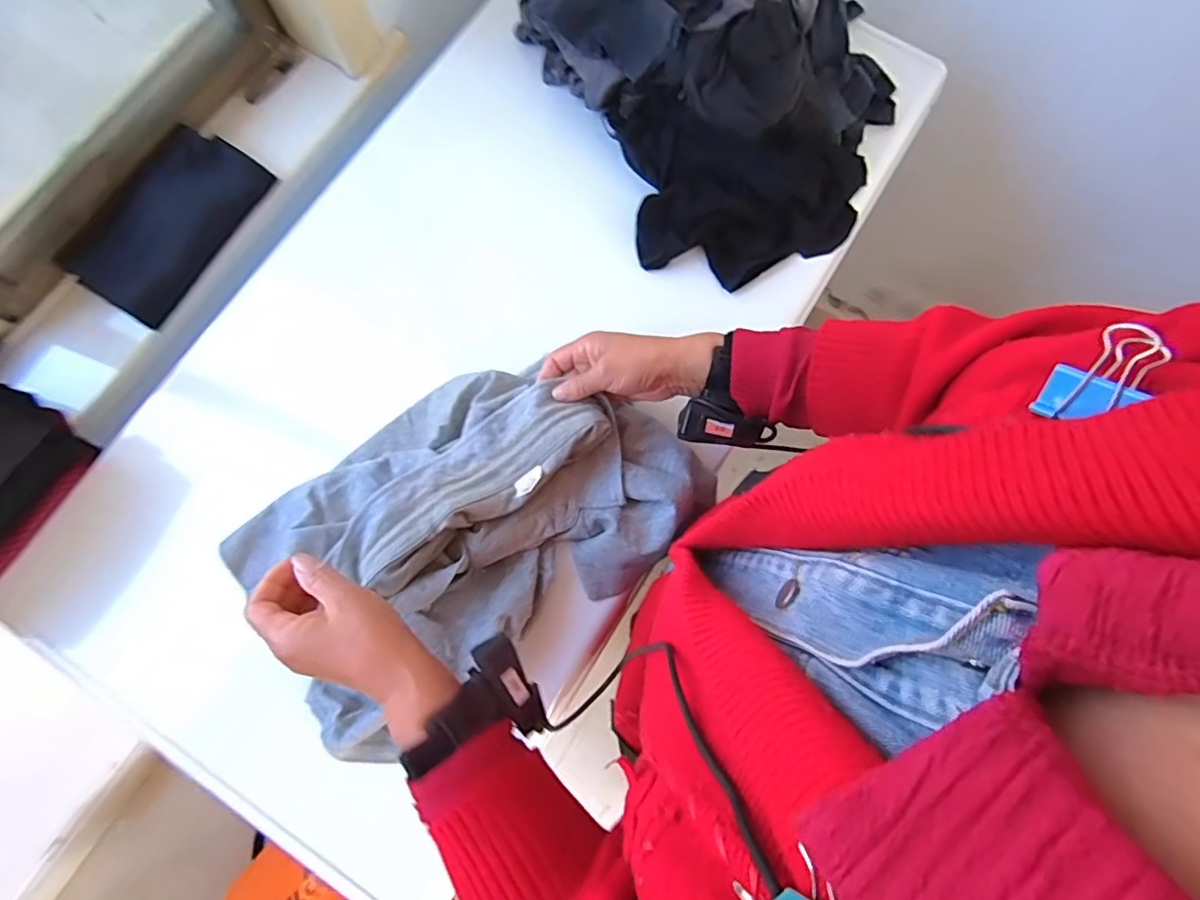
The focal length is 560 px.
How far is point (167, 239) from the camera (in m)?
0.667
